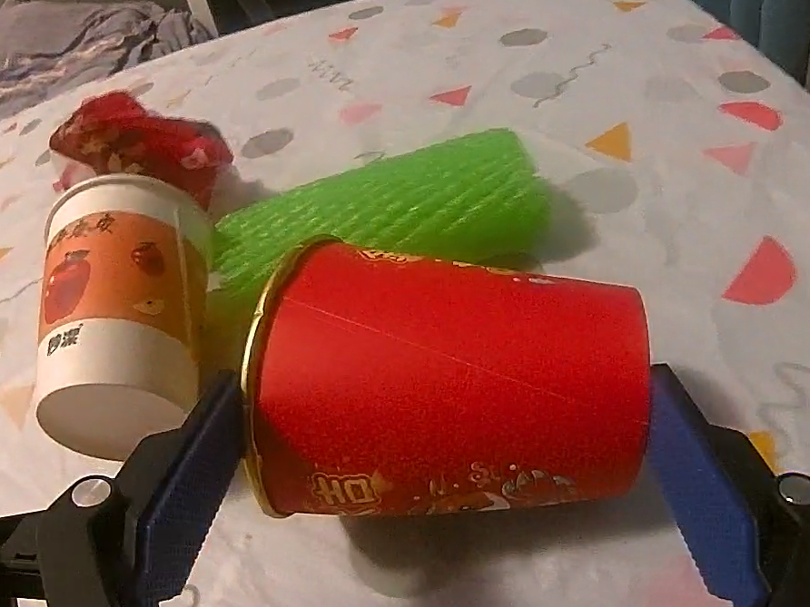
[request] Ignore everything else; how wide is the red cup near x=454, y=385? (in mm)
Not visible? Then just say "NOT_FOUND".
[reply] The true width of the red cup near x=454, y=385 is 56 mm.
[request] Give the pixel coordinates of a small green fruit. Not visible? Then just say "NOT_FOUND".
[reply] NOT_FOUND
